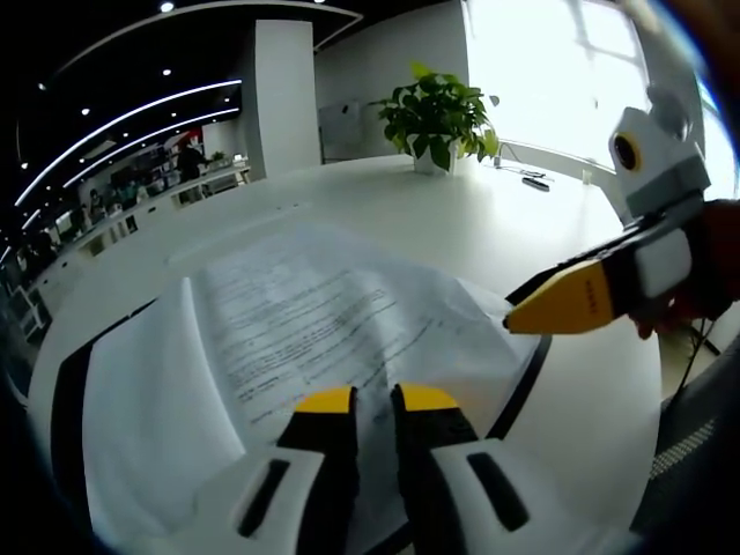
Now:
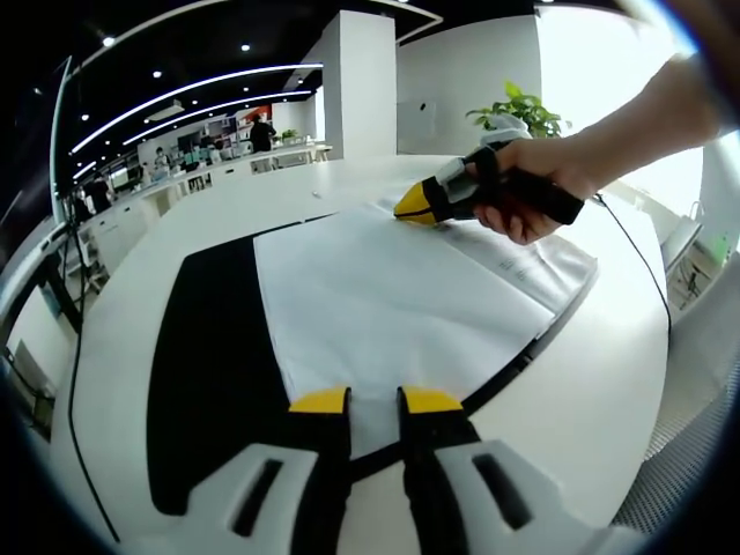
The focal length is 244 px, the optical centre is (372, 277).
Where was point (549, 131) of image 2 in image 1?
[469, 111]
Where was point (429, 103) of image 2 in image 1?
[351, 104]
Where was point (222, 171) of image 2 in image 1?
[145, 211]
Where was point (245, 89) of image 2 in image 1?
[173, 115]
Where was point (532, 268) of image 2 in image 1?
hidden
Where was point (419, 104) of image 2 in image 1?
[341, 107]
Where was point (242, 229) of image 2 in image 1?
[94, 327]
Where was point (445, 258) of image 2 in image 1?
[196, 410]
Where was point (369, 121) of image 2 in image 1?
[290, 133]
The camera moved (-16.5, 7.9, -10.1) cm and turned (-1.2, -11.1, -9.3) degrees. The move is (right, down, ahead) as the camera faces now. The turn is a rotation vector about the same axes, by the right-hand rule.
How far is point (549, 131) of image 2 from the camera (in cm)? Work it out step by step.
Same point in image 1: (469, 111)
Lens distortion: too large to triangulate
Depth by eye ≈ 55.9 cm
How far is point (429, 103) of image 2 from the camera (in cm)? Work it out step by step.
Same point in image 1: (351, 104)
Lens distortion: too large to triangulate
Depth by eye ≈ 260.9 cm
